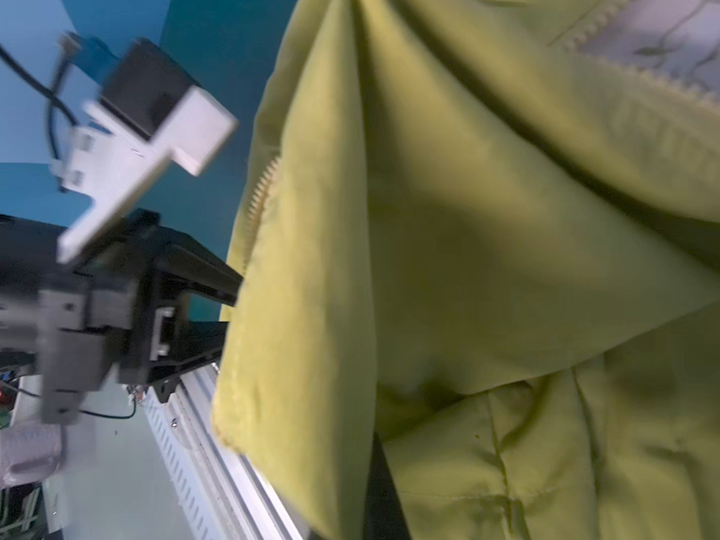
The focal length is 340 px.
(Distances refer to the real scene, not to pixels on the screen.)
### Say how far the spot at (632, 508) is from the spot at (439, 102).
roughly 16.6 cm

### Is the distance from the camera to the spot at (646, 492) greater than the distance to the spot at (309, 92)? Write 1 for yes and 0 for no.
1

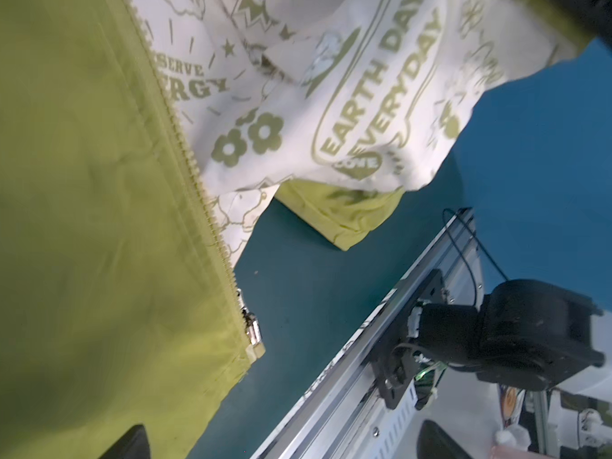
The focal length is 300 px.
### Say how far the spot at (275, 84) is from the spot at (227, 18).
roughly 6.6 cm

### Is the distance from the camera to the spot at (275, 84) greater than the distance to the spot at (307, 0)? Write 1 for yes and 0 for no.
0

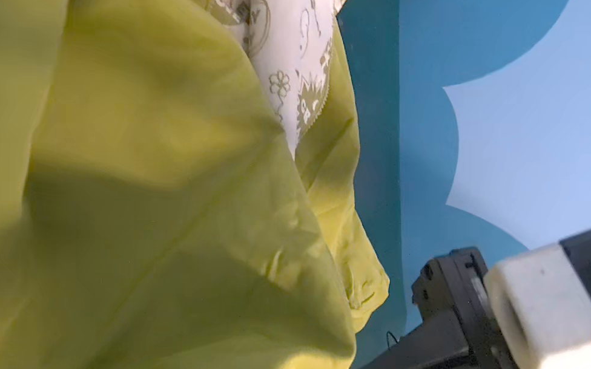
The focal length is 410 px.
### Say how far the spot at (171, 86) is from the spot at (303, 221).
roughly 9.0 cm

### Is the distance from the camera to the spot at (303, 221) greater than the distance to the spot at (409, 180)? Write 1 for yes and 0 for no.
0

